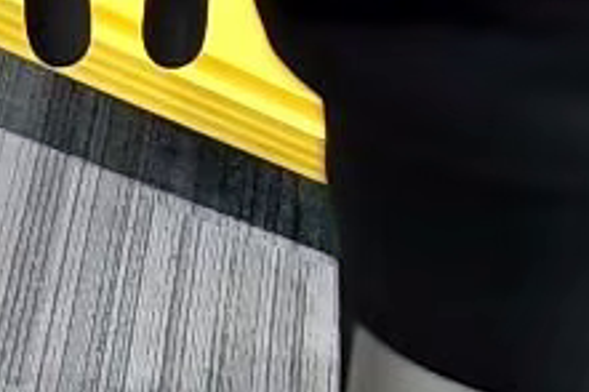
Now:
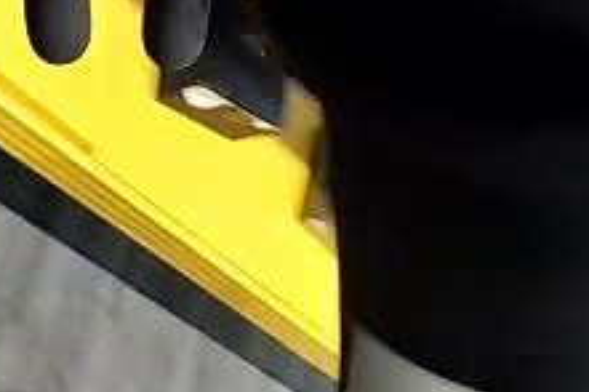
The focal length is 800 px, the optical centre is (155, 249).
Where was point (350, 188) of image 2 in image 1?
on the gripper
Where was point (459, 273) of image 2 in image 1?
on the gripper
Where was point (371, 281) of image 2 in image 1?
on the gripper
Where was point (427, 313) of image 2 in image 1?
on the gripper
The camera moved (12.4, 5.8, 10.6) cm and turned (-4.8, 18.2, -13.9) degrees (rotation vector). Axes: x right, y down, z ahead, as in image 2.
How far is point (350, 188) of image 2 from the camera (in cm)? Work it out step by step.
Match in image 1: it moves with the camera, so can't triangulate
Depth ≈ 7.2 cm
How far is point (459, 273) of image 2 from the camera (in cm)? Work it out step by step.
Match in image 1: it moves with the camera, so can't triangulate
Depth ≈ 6.7 cm
